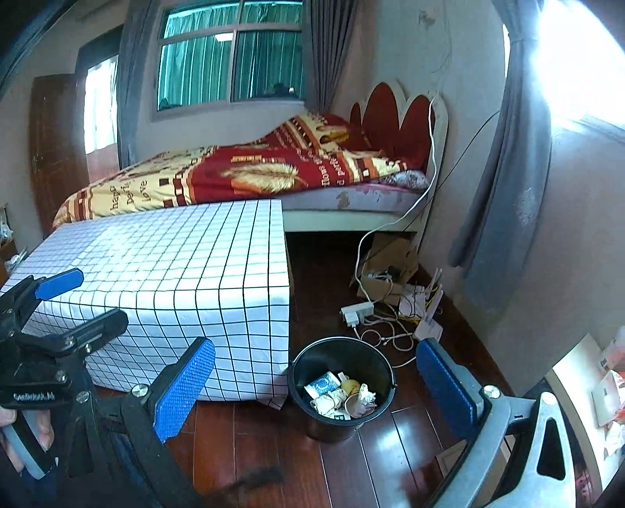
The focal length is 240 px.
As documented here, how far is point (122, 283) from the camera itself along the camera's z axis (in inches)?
15.83

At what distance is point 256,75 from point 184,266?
2324 millimetres

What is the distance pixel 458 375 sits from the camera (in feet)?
0.24

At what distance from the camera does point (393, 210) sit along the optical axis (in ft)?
3.39

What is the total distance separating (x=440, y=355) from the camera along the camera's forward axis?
0.09m

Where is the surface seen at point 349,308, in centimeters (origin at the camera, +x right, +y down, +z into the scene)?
(13.8, 15.3, 94.7)

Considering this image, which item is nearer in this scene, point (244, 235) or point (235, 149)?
point (244, 235)

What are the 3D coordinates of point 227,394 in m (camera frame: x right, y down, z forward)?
(-0.228, 0.326, 0.540)

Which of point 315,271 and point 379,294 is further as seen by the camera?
point 315,271

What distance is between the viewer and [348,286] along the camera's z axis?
3.753 ft

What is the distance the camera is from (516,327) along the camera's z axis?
1.950 ft

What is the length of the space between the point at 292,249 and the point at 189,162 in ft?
2.55

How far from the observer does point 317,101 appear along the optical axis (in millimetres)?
1833

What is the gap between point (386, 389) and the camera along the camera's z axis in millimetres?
490

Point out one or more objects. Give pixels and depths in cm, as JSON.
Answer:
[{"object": "blue-and-white packet", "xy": [322, 385], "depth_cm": 58.8}, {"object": "white power strip", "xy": [358, 311], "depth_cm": 93.8}, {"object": "grey curtain", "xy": [504, 203], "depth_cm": 49.5}, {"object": "cardboard box", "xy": [387, 266], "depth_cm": 120.5}]

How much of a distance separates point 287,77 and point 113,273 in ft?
7.97

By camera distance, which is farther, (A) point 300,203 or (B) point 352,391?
(A) point 300,203

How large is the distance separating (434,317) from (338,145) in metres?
1.22
